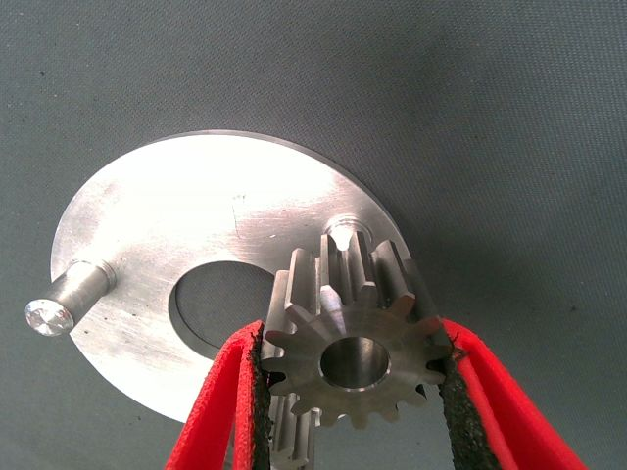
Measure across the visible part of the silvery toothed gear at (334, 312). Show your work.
Physical span ~ 4.4 cm
Edges: (306, 251), (384, 418)
Span in pixels = sqrt((384 - 306)**2 + (418 - 251)**2) = 184 px
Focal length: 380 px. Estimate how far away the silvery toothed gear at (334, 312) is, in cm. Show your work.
Distance = focal length * physical span / span in pixels = 380 * 4.4 / 184 = 9.1 cm
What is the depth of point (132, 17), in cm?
10.2
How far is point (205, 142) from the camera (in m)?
0.11
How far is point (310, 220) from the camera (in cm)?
12.1
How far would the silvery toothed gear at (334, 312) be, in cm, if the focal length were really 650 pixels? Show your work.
Distance = focal length * physical span / span in pixels = 650 * 4.4 / 184 = 15.5 cm
